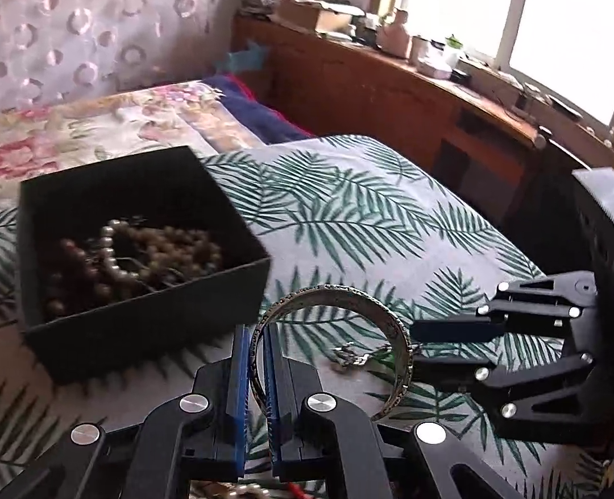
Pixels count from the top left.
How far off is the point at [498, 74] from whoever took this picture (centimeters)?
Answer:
About 126.1 centimeters
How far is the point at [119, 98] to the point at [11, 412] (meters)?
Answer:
About 1.274 meters
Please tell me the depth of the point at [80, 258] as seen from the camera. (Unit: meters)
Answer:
About 0.178 meters
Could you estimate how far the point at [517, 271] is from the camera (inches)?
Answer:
About 12.6 inches
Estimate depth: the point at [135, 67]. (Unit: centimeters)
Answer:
About 163.7 centimeters
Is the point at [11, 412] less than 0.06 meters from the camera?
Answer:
No
